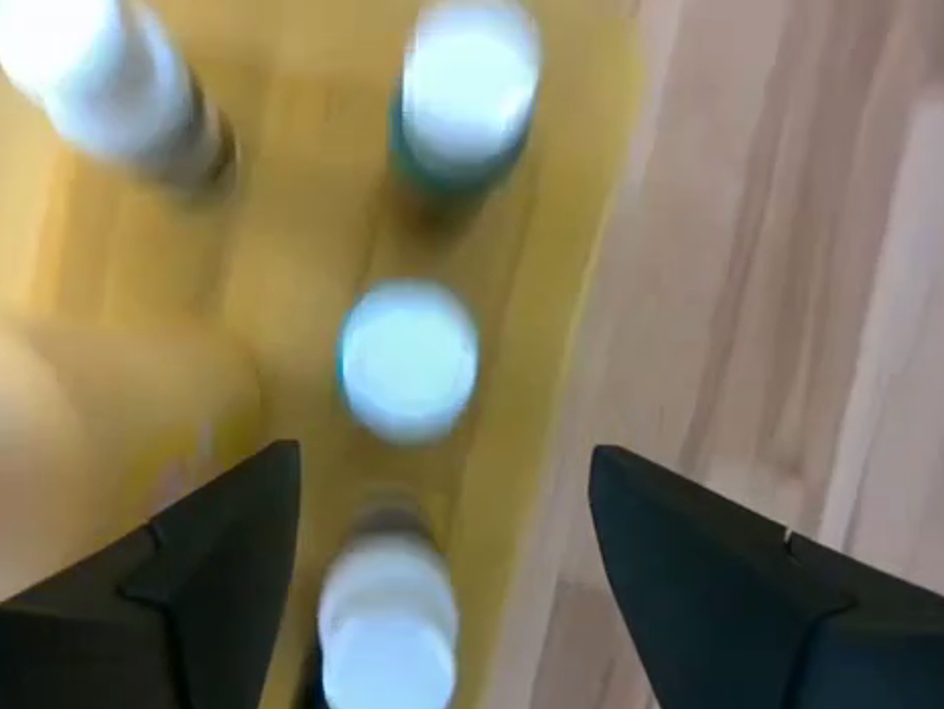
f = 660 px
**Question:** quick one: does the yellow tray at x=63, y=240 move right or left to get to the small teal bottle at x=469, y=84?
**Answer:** right

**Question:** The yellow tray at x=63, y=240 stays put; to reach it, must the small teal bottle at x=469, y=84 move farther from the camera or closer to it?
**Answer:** farther

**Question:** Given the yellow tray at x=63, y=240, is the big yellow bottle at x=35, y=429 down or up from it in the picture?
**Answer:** down

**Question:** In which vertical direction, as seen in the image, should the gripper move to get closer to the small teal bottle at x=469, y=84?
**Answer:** up

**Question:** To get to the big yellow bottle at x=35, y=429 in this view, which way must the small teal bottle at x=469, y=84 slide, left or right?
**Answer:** left

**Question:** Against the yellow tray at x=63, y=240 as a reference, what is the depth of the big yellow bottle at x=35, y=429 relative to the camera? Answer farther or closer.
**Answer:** closer

